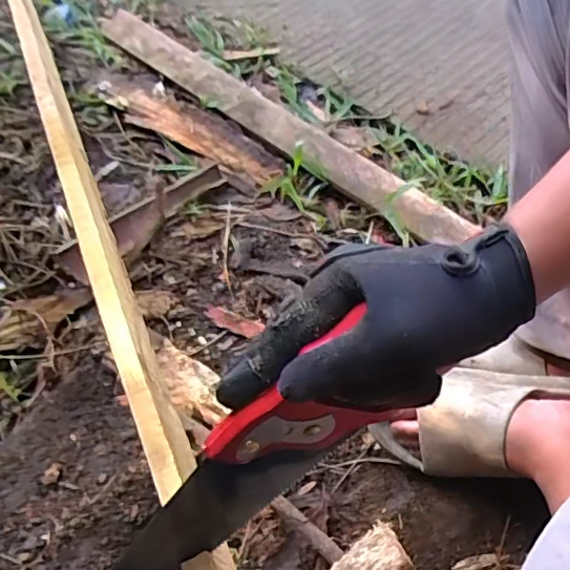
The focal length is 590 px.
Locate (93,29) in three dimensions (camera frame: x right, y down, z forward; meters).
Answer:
(-0.324, -0.440, 1.279)

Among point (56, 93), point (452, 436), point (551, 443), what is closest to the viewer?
point (551, 443)

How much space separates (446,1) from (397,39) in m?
0.146

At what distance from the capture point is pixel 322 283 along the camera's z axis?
0.334m

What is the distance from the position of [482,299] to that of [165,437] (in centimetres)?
31.9

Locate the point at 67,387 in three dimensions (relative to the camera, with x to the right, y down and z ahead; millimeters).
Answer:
(-266, 138, 800)

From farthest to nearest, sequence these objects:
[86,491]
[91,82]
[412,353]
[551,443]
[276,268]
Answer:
1. [91,82]
2. [276,268]
3. [86,491]
4. [551,443]
5. [412,353]

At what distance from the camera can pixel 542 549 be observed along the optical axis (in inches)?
18.13

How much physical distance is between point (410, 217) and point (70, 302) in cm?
48.6

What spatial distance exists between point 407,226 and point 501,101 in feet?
1.023

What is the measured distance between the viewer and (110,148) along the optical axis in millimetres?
1079

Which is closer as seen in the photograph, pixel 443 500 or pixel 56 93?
pixel 443 500

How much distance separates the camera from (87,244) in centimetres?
71.0

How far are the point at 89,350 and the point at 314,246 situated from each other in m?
0.338

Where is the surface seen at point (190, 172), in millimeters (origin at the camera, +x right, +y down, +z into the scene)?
(-131, -159, 999)

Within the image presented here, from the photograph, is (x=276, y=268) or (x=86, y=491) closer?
(x=86, y=491)

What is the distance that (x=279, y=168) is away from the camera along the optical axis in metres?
1.003

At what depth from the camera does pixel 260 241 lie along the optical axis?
2.967 ft

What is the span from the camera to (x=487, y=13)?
114.8 cm

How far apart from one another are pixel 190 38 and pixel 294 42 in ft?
0.608

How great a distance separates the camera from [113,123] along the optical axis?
1.110 metres

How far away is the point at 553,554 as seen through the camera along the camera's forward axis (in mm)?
443
